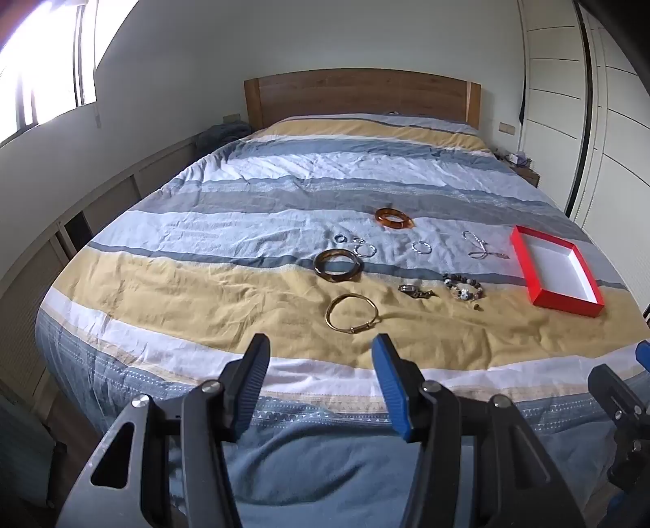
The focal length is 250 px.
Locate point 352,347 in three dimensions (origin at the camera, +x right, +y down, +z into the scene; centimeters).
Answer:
(3.8, 9.2, 30.0)

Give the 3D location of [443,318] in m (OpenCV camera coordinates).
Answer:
(0.171, 0.064, 0.320)

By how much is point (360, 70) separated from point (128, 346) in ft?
6.690

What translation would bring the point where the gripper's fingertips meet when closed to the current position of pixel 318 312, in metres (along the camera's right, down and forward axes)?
(-0.005, 0.019, 0.217)

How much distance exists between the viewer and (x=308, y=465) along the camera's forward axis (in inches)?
6.46

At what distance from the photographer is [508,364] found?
0.252 m

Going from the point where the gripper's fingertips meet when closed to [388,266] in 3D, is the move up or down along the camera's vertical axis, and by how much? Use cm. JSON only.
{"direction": "up", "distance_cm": 4.7}

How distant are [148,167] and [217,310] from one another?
1591 millimetres

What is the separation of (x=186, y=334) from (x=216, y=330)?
1.92 inches

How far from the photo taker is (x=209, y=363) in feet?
0.939

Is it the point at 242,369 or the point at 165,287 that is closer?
the point at 242,369

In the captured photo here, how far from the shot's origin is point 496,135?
1.501 m

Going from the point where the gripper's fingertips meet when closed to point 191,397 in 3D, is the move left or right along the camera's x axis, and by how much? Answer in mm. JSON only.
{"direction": "left", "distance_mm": 41}

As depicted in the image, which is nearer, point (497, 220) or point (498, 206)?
point (497, 220)

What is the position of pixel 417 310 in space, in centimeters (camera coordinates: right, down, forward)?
(13.7, 5.3, 33.9)

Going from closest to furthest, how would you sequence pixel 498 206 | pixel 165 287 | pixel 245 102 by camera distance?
pixel 165 287
pixel 498 206
pixel 245 102

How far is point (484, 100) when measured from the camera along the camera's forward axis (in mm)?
1335

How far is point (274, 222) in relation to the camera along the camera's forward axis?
0.540m

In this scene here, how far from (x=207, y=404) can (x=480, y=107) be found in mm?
2331

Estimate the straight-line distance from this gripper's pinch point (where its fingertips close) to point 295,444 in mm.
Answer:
132

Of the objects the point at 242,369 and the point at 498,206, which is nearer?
the point at 242,369

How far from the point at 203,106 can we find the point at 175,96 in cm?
35.9

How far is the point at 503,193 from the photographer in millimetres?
697

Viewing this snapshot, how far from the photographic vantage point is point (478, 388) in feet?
0.740

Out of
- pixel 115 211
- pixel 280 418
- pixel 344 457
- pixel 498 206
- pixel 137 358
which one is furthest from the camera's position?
pixel 115 211

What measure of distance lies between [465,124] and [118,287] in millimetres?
2085

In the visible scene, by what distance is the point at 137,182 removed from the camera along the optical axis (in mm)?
1235
